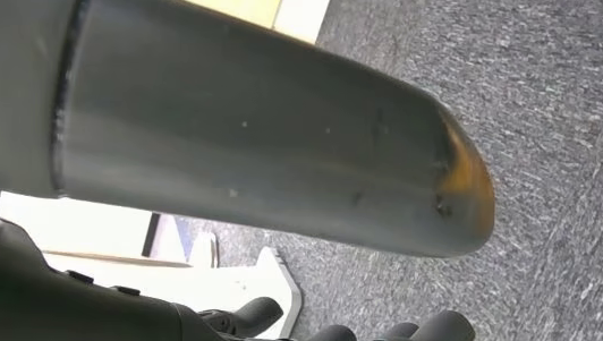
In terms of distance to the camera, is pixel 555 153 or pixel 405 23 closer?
pixel 555 153

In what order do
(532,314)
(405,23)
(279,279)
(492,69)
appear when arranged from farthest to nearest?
(279,279), (405,23), (492,69), (532,314)

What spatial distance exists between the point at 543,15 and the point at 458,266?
42.5 centimetres

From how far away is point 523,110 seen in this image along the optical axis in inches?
30.05

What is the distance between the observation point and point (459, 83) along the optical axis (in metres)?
0.906

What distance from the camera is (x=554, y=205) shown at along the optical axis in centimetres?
67.3

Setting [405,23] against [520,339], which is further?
[405,23]

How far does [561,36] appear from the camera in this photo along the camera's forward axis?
724 mm

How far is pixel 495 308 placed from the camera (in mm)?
724

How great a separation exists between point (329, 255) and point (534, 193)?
61.2 cm

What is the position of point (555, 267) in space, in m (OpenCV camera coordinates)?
(0.354, 0.135, 0.649)

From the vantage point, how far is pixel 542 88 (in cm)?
73.6

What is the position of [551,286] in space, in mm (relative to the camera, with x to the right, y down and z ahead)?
(349, 161, 649)

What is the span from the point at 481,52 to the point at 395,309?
51.1cm

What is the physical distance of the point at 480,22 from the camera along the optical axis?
88.9cm

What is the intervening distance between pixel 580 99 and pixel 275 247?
1.030m

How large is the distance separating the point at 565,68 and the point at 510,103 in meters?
0.101

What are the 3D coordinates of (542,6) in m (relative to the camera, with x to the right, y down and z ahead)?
(0.380, -0.258, 0.769)

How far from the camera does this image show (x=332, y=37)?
1429 millimetres

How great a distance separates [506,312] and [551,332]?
81 mm

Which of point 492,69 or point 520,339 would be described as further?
point 492,69

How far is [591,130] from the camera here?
64.9cm

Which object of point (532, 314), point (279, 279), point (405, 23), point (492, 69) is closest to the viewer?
point (532, 314)
